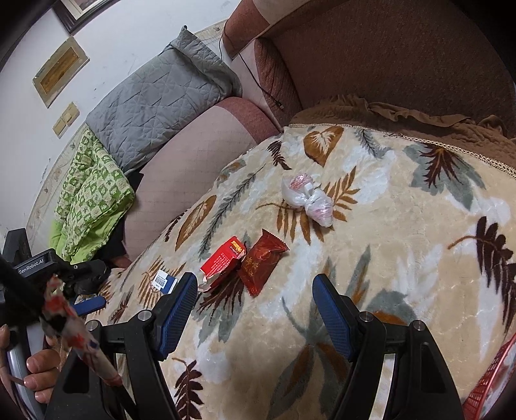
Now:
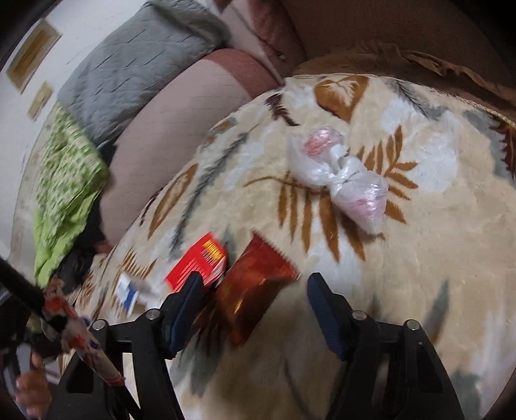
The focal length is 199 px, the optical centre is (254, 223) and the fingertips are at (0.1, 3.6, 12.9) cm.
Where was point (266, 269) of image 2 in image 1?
[271, 246]
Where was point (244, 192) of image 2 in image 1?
[255, 213]
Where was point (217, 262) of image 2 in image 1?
[240, 252]
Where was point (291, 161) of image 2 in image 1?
[284, 193]
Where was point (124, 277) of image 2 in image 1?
[160, 272]
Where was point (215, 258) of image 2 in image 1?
[239, 250]
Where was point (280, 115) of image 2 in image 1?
[278, 162]
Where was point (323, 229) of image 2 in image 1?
[302, 229]
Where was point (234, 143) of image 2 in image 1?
[245, 181]
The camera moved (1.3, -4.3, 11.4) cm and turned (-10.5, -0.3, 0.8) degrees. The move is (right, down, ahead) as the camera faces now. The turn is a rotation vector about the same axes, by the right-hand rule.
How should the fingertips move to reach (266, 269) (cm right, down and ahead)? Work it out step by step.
In image 1: (271, 246)
Lens distortion: small
Corrected for the turn = (271, 246) rotated by (10.5, 0.3, -0.8) degrees = (272, 209)
Parallax in y = 209 - 269 = -60 px
Pixels from centre = 209 - 223 = -14 px
Depth = (focal length * move down - pixels from centre * move ahead) / parallax = (199 * (-4.3) - (-14) * 11.4) / (-60) = (-855.7 - (-159.6)) / (-60) = -696.1 / (-60) = 11.6 cm
Right of the camera = (x - centre x) * depth / focal length = (266 - 254) * 11.6 / 199 = 0.7 cm
Down from the camera = (y - centre y) * depth / focal length = (269 - 223) * 11.6 / 199 = 2.7 cm
Offset = (right, down, depth) - fingertips = (0.7, 2.7, 11.6) - (0.1, 3.6, 12.9) = (0.6, -0.9, -1.3) cm
Between the fingers? maybe
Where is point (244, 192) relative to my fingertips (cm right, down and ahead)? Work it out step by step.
In image 1: (255, 213)
Lens distortion: small
Corrected for the turn = (255, 213) rotated by (10.5, 0.3, -0.8) degrees = (256, 176)
Parallax in y = 176 - 192 = -16 px
Pixels from centre = 176 - 223 = -47 px
Depth = (focal length * move down - pixels from centre * move ahead) / parallax = (199 * (-4.3) - (-47) * 11.4) / (-16) = (-855.7 - (-535.8)) / (-16) = -319.9 / (-16) = 20.0 cm
Right of the camera = (x - centre x) * depth / focal length = (244 - 254) * 20.0 / 199 = -1.0 cm
Down from the camera = (y - centre y) * depth / focal length = (192 - 223) * 20.0 / 199 = -3.1 cm
Offset = (right, down, depth) - fingertips = (-1.0, -3.1, 20.0) - (0.1, 3.6, 12.9) = (-1.1, -6.7, 7.1) cm
Between the fingers? no
